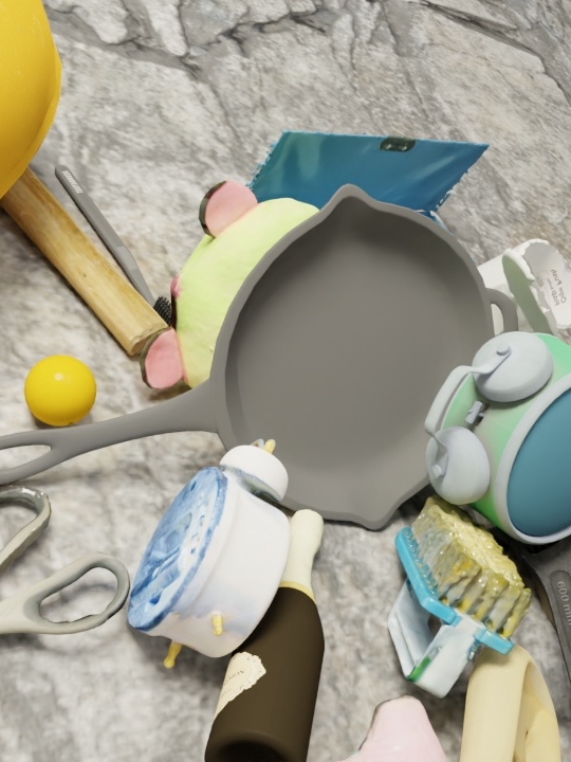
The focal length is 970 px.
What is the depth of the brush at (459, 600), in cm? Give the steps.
Edge pixels: (440, 499), (440, 698)
Physical size across the view ≈ 11.6 cm
Size in pixels = 698 − 499 = 199 px
Depth = focal length × physical size / size in pixels = 970 × 11.6 / 199 = 56.5 cm
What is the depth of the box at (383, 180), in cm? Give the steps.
Edge pixels: (249, 186), (487, 146)
Physical size across the view ≈ 18.8 cm
Size in pixels = √((487 − 249)² + (186 − 146)²) = 241 px
Depth = focal length × physical size / size in pixels = 970 × 18.8 / 241 = 75.7 cm
